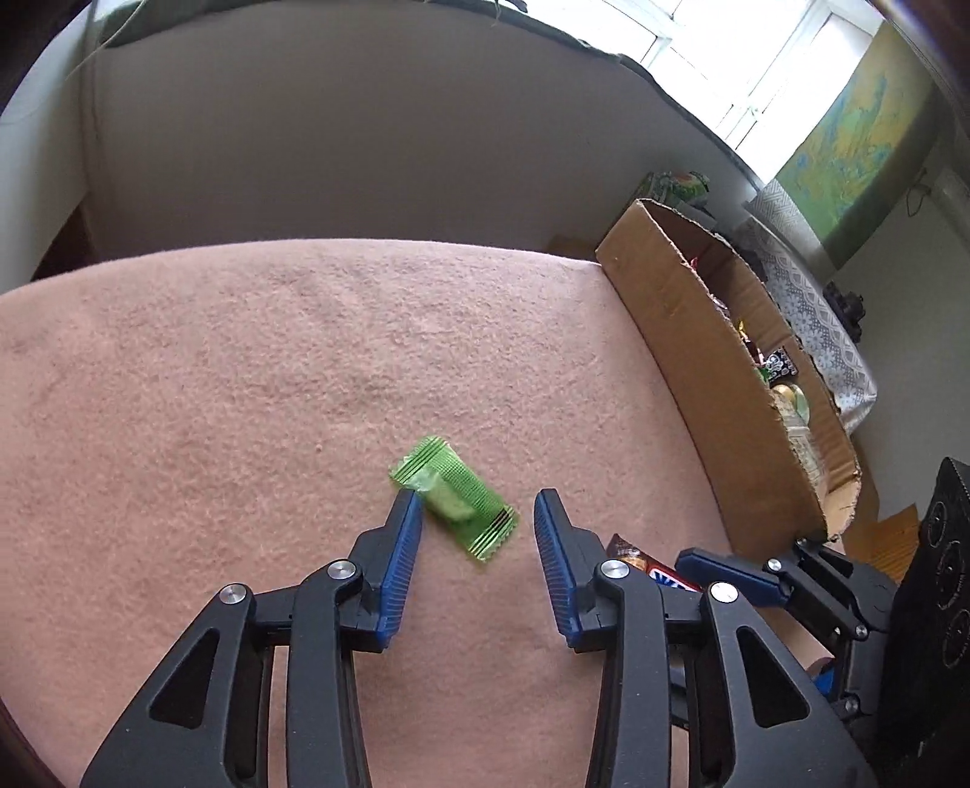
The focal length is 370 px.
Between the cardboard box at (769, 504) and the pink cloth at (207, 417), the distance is 26.1 cm.
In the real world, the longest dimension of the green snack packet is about 4.7 cm.
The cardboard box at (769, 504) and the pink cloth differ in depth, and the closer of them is the pink cloth.
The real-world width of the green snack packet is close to 2.0 cm.
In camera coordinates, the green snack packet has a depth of 13.1 cm.
